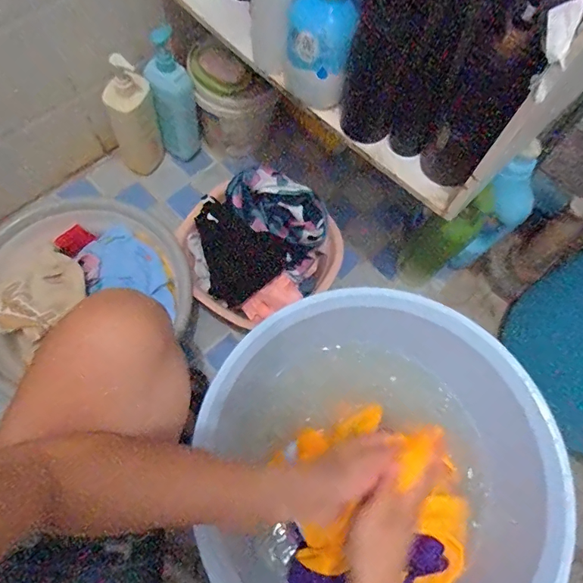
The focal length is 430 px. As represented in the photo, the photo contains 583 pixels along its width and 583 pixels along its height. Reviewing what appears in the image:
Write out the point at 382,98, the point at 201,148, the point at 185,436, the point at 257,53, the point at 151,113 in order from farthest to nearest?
1. the point at 201,148
2. the point at 151,113
3. the point at 257,53
4. the point at 382,98
5. the point at 185,436

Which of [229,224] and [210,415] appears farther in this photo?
[229,224]

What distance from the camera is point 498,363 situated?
20.41 inches

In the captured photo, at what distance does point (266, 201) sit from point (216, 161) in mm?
279

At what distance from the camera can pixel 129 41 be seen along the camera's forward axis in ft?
2.388

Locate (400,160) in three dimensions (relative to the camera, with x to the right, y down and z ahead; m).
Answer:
(0.144, -0.173, 0.574)

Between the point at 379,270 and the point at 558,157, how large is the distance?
1.293 ft

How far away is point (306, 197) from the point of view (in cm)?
72.1

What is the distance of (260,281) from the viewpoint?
2.419ft

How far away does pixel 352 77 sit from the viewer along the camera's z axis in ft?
1.786

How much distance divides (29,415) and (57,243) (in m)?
0.482

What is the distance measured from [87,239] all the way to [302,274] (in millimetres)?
394

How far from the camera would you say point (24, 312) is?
0.649 m

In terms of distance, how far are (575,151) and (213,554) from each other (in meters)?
0.898

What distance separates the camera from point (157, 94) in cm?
81.0

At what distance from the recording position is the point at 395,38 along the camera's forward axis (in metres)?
0.513

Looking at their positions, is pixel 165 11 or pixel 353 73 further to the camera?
pixel 165 11

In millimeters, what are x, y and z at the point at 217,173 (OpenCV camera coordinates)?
(-163, -259, 940)

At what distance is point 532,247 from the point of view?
2.789 feet

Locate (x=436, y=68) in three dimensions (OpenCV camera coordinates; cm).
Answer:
(17.2, -26.5, 52.2)

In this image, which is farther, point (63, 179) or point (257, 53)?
point (63, 179)

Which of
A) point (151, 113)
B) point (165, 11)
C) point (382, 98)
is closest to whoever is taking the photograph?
point (382, 98)

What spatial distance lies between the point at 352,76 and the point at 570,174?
21.63 inches
